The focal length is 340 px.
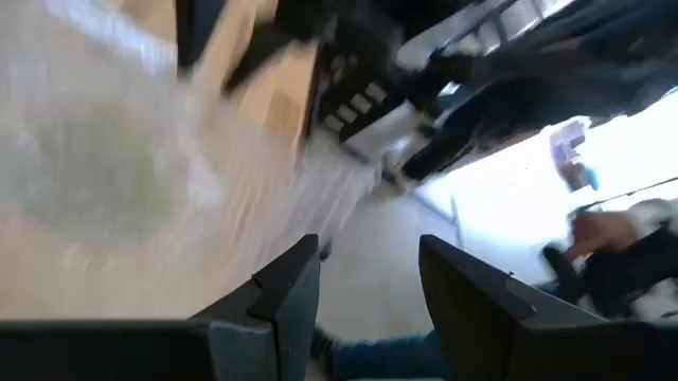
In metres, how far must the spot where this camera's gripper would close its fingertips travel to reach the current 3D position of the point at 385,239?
1.768

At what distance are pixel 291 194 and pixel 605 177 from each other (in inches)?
174.64

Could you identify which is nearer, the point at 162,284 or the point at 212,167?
the point at 162,284

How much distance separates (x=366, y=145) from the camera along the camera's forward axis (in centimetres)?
204.1

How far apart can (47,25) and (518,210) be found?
12.880 ft

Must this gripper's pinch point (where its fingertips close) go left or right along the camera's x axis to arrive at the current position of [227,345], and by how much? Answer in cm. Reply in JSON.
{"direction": "left", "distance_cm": 2.3}

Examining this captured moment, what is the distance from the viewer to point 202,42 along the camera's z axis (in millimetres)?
219

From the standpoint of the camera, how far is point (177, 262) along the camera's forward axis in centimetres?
27.9

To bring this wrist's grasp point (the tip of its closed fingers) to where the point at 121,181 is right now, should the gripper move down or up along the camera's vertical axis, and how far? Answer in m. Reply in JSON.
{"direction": "up", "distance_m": 0.029}

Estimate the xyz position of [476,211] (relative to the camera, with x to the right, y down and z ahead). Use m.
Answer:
(1.128, 0.148, 2.872)

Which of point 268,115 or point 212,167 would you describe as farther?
point 268,115

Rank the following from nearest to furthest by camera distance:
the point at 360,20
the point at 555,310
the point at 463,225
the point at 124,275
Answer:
the point at 555,310 < the point at 360,20 < the point at 124,275 < the point at 463,225

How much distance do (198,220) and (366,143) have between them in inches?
70.72

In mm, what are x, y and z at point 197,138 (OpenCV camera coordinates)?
(-142, -55, 338)

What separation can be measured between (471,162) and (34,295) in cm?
332.8

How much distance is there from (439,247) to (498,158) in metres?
4.032

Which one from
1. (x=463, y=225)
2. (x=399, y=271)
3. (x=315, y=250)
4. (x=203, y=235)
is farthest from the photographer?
(x=463, y=225)

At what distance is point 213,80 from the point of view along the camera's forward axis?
379 millimetres

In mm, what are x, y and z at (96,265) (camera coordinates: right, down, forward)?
(-174, 51, 241)

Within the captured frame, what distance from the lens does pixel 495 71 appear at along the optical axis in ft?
1.961

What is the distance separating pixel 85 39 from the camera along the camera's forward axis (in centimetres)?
29.6

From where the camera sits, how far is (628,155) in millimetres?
3608

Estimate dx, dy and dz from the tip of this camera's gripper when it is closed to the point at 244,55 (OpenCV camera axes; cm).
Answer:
(-6.8, -10.2, 9.5)

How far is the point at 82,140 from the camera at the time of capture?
0.865ft

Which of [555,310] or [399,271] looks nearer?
[555,310]

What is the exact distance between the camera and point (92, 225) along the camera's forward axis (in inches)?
9.75

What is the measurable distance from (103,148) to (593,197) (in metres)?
4.607
